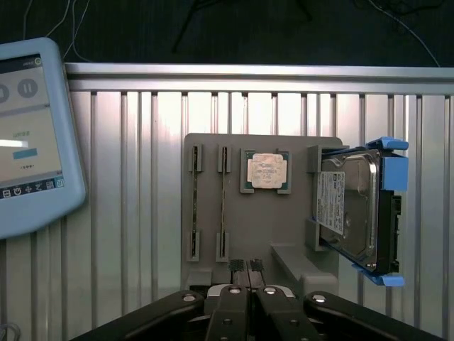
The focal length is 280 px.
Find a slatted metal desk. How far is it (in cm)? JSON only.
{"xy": [128, 142], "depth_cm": 36.7}
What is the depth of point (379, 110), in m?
0.377
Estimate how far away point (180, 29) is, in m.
1.165
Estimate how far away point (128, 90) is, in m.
0.369
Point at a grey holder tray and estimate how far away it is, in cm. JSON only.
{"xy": [298, 249], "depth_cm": 36.2}
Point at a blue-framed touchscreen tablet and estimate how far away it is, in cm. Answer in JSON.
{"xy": [28, 136], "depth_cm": 33.3}
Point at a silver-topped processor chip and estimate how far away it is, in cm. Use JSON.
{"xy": [267, 171], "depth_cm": 35.0}
